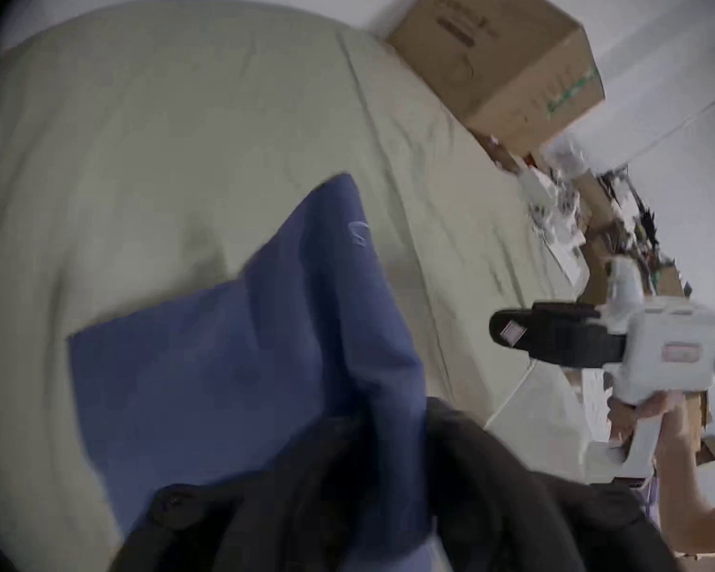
Give the depth of the spot at x=198, y=217 relative to the camera. (Unit: cm) No need to be exact. Say it as you would aloud.
Answer: Twenty centimetres
distance from camera to the spot at x=320, y=84? (Unit: cm) No need to be exact. Say it as you would aloud.
Answer: Thirty-seven centimetres
Now determine: the spot at x=426, y=99 or the spot at x=522, y=301, which is farther from the camera?
Answer: The spot at x=426, y=99
